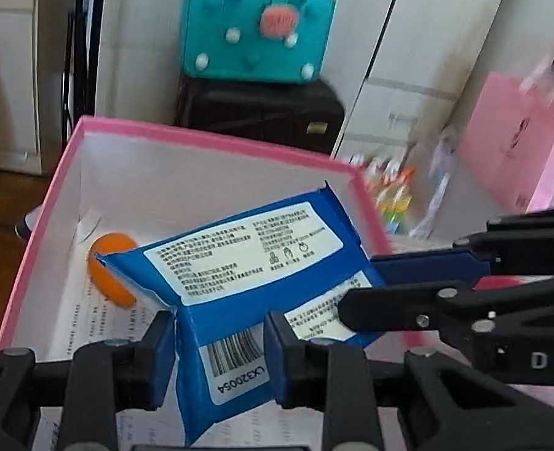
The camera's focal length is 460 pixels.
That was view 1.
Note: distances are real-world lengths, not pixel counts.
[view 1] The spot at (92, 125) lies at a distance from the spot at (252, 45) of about 0.644 m.
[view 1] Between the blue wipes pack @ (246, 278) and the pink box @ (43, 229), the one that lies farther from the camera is the pink box.
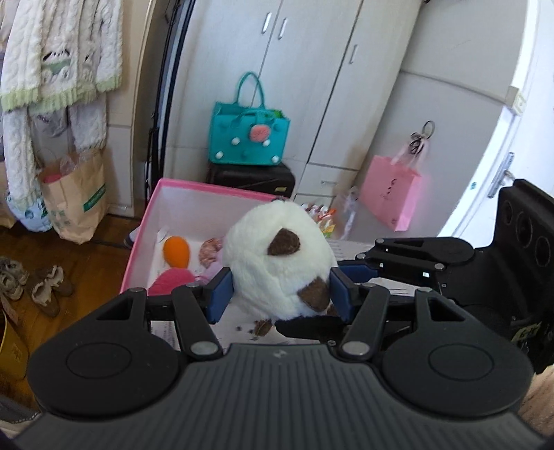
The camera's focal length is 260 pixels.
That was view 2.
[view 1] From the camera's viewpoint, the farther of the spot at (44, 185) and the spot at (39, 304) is the spot at (44, 185).
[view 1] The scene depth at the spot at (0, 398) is 0.068 m.
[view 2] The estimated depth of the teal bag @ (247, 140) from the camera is 0.929 m.
